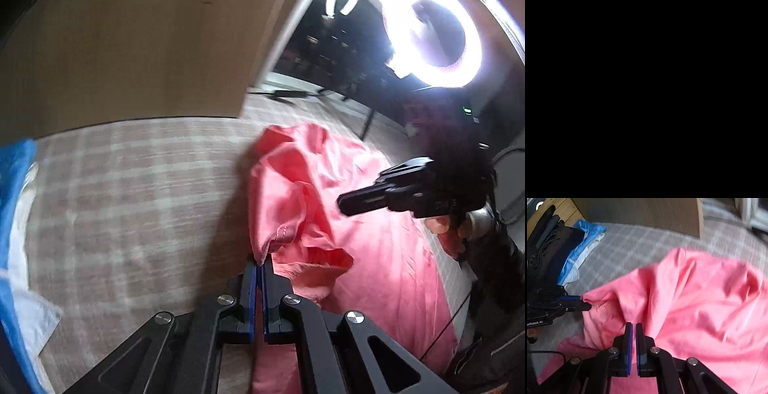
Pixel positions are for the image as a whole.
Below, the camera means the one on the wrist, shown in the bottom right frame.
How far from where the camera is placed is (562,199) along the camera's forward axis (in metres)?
0.33

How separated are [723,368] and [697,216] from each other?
0.23 m

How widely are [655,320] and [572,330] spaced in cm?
21.0

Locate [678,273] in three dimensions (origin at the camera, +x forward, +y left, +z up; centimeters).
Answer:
(16.7, -4.4, 3.1)

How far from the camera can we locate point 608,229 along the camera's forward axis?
0.34 m

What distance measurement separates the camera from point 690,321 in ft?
0.50

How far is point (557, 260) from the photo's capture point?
27.4 centimetres

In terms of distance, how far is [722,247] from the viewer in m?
0.18

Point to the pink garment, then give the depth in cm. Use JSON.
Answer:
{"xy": [703, 310], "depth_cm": 14.7}

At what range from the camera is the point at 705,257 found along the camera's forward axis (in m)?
0.17

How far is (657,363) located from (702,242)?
8.63 inches

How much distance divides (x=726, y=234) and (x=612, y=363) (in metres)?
0.28

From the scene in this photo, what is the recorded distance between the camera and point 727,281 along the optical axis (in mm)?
151

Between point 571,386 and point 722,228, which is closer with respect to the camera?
point 571,386

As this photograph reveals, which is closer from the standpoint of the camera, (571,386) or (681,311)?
(571,386)

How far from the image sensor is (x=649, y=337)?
100 millimetres

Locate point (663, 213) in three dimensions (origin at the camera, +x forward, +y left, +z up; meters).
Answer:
(0.207, -0.036, 0.163)

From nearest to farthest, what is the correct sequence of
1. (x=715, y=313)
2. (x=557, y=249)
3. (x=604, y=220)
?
(x=715, y=313) → (x=557, y=249) → (x=604, y=220)
